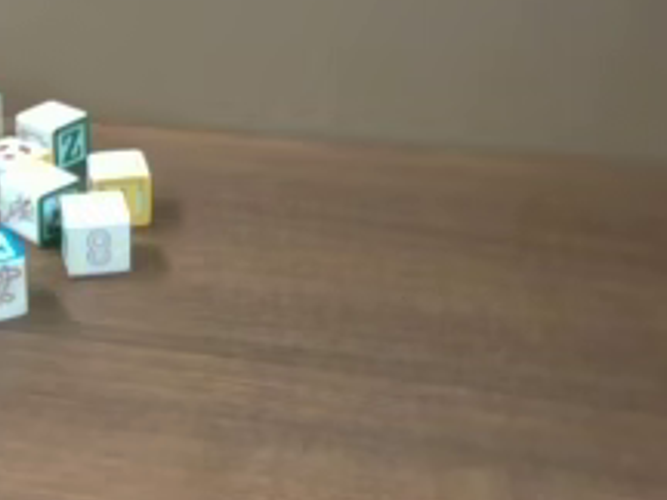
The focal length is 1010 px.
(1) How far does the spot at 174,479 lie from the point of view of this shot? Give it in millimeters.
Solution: I'd estimate 358 mm.
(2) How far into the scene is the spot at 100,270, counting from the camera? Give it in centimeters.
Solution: About 46.9 cm from the camera.
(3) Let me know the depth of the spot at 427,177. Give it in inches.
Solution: Somewhere near 23.5 in.
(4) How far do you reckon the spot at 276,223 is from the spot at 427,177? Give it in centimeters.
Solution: Somewhere around 11.2 cm.
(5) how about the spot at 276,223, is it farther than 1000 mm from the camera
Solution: no
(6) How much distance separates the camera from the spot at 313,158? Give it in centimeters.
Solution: 60.3 cm.
